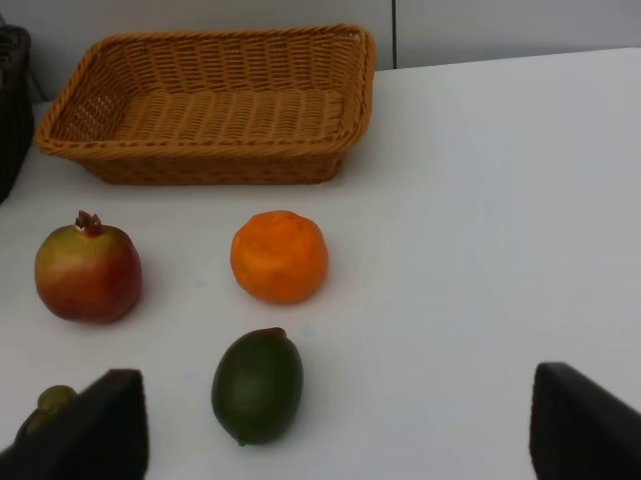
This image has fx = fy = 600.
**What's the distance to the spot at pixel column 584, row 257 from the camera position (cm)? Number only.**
46.7

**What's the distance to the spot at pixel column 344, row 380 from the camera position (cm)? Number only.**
41.7

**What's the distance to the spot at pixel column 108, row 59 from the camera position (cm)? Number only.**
64.5

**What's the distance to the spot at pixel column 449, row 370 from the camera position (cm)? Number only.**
41.4

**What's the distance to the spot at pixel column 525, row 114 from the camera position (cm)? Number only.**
59.0

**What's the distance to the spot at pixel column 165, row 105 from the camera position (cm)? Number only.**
66.8

